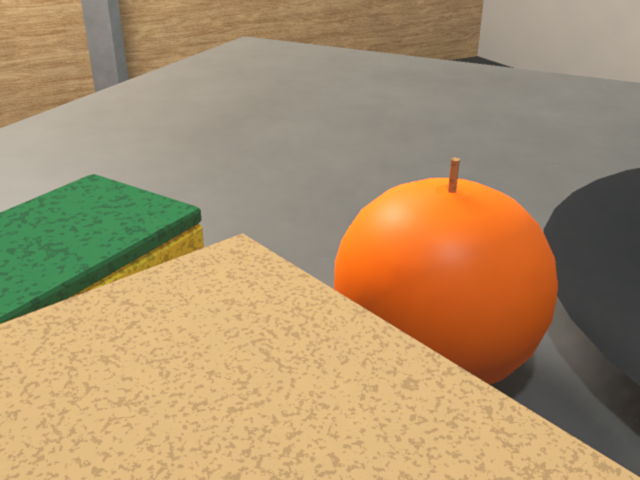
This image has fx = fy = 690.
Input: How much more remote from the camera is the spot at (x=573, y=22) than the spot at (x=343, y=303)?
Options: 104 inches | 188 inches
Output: 104 inches
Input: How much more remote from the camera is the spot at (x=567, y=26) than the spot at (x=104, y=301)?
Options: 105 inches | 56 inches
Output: 105 inches
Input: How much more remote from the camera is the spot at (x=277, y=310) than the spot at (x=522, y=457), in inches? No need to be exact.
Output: 2 inches
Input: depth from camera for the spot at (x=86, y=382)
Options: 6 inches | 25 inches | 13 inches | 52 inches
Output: 6 inches
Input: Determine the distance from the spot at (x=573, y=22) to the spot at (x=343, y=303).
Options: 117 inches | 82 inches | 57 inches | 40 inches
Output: 117 inches
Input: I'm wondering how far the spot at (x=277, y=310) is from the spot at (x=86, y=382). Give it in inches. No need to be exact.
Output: 2 inches
